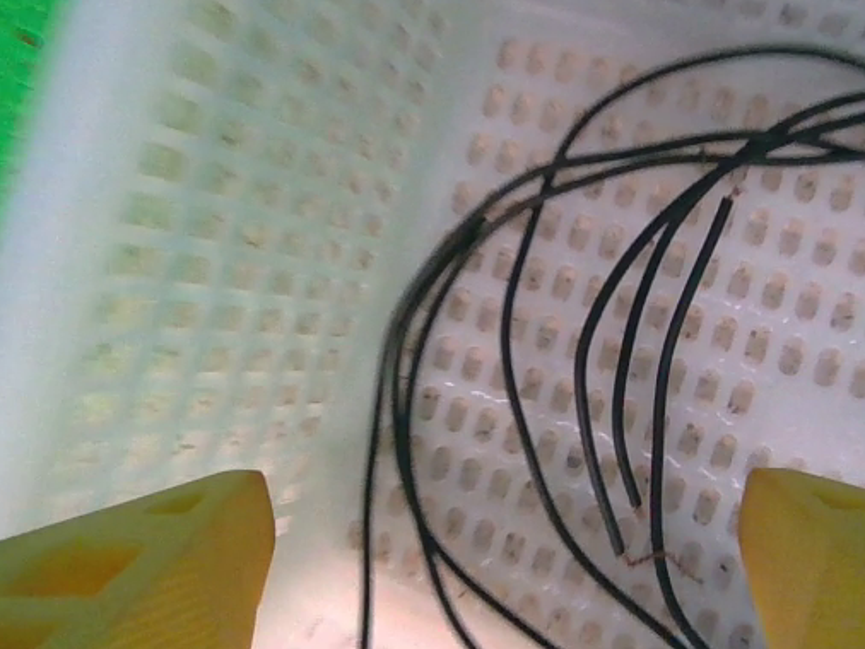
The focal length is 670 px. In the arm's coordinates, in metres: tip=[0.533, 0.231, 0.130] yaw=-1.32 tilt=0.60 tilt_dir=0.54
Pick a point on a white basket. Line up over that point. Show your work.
White basket: pixel (202, 147)
Where the gripper would land: (571, 415)
Offset right in the picture ≈ -0.068 m
Offset up in the picture ≈ 0.064 m
Picture right, in the arm's axes = (cos(yaw), sin(yaw)) = (cos(-1.32), sin(-1.32)) = (0.248, -0.969)
Picture up, in the arm's axes = (-sin(yaw), cos(yaw)) = (0.969, 0.248)
Move = offset right × picture right + offset up × picture up = -0.068 × (0.248, -0.969) + 0.064 × (0.969, 0.248) = (0.045, 0.082) m
New position = tip + move = (0.533, 0.231) + (0.045, 0.082) = (0.578, 0.313) m
Distance to move = √(0.045² + 0.082²) = 0.094 m
Already lined up (within 0.02 m)? 0.094 ≥ 0.02, so no
